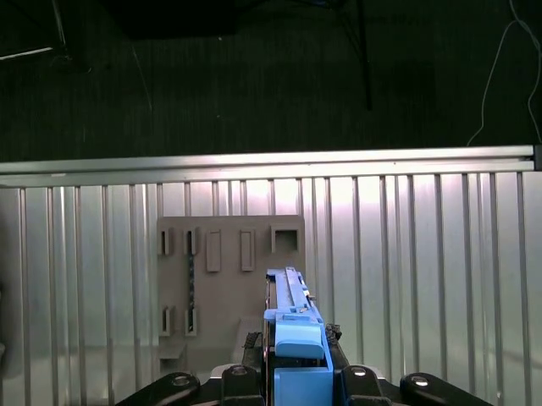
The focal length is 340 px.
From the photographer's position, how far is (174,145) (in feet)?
4.28

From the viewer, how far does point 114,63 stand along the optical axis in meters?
1.31

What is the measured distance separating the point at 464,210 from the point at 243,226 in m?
0.32

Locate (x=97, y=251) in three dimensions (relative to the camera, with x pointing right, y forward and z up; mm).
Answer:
(-246, 472, -63)

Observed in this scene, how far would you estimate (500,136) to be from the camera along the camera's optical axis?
1.30 metres

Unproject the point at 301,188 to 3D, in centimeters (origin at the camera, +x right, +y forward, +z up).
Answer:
(4.3, 47.6, 2.7)

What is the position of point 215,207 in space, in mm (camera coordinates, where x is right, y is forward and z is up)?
(-79, 474, -1)

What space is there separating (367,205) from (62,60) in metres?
1.41

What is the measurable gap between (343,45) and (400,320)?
115.4cm

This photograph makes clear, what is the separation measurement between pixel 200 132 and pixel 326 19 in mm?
667

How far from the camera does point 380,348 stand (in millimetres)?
472

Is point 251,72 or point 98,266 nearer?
point 98,266

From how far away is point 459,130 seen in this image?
129.9 centimetres

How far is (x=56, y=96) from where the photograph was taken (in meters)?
1.31

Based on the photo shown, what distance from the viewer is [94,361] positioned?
47.0cm

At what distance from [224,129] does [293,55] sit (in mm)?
397

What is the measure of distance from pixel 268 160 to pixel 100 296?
0.31 metres

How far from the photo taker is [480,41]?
4.306 ft

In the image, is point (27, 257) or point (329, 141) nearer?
point (27, 257)

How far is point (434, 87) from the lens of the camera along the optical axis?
4.270ft

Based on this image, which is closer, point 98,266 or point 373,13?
point 98,266
